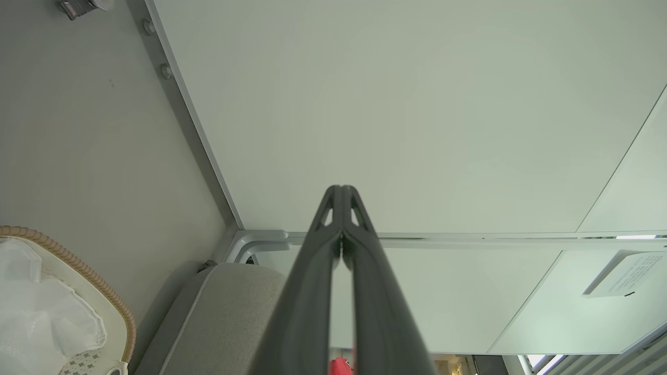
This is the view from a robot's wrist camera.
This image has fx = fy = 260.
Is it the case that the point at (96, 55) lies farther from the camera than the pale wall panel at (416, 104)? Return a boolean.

False

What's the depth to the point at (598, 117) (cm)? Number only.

56.2

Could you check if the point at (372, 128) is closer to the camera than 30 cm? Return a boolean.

False

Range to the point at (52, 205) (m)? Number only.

0.373

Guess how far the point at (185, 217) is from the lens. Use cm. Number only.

69.1

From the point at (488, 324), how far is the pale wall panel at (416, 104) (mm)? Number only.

1115

